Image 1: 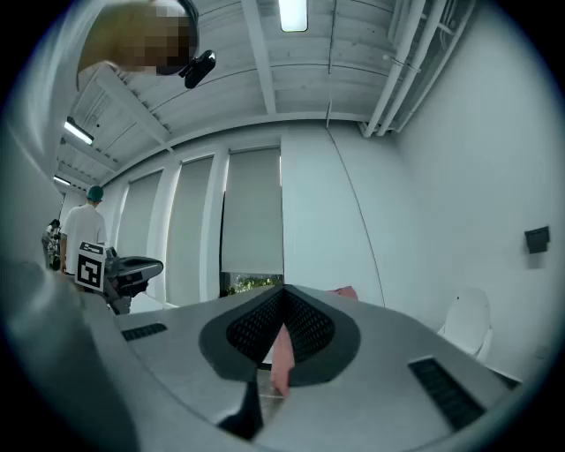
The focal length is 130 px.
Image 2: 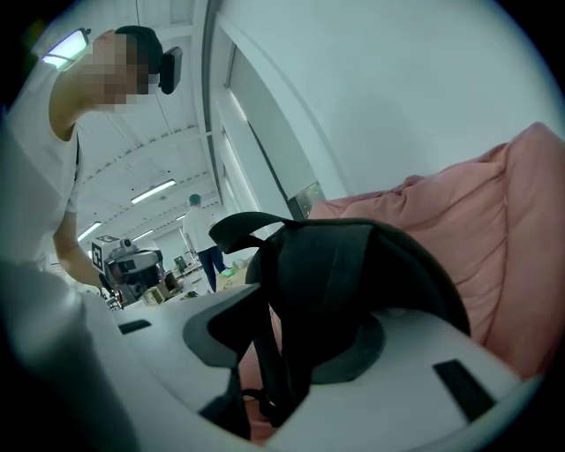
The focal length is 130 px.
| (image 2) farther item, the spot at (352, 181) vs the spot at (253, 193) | the spot at (253, 193) |
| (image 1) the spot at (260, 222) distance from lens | 1.44 m |
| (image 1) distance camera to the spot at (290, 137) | 1.43 m |
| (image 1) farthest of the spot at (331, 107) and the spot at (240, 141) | the spot at (240, 141) |
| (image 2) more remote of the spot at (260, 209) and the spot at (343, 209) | the spot at (260, 209) |
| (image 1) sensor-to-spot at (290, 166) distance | 1.32 m |
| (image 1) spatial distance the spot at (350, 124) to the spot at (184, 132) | 2.27 m |
